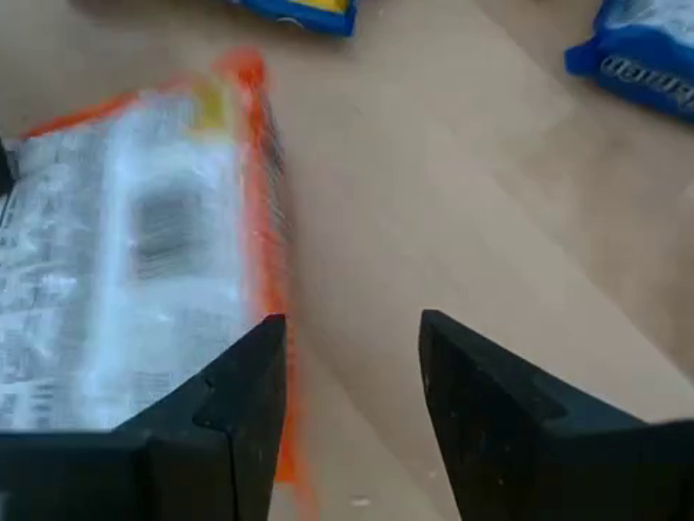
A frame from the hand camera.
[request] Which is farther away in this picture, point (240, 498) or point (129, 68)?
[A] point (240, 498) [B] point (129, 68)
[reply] B
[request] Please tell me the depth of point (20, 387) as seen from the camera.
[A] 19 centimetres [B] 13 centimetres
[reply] B
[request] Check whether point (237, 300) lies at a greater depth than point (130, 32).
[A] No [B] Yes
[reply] A
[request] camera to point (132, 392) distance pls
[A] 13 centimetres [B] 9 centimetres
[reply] A
